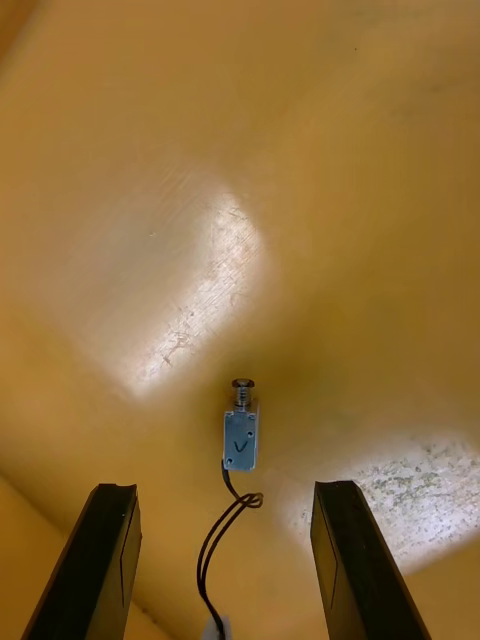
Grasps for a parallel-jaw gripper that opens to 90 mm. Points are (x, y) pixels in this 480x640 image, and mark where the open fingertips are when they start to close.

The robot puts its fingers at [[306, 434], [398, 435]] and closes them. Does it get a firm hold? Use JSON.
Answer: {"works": false, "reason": "misses"}

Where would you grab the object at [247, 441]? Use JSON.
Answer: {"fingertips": [[198, 411], [294, 421]]}

